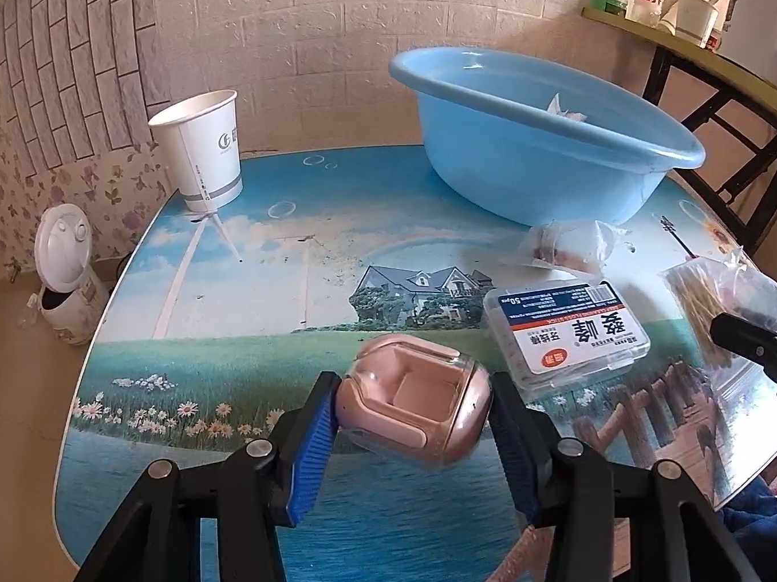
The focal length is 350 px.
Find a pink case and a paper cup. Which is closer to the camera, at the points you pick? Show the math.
Pink case: pixel (413, 408), depth ≈ 10.0 cm
Paper cup: pixel (201, 148), depth ≈ 20.5 cm
Depths: 10.0 < 20.5
Answer: pink case
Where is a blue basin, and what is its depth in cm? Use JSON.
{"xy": [536, 142], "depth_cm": 17.1}
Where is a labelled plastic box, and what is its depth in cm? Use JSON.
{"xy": [568, 334], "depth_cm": 14.8}
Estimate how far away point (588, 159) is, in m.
0.17
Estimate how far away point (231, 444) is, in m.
0.13
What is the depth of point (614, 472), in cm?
6.9
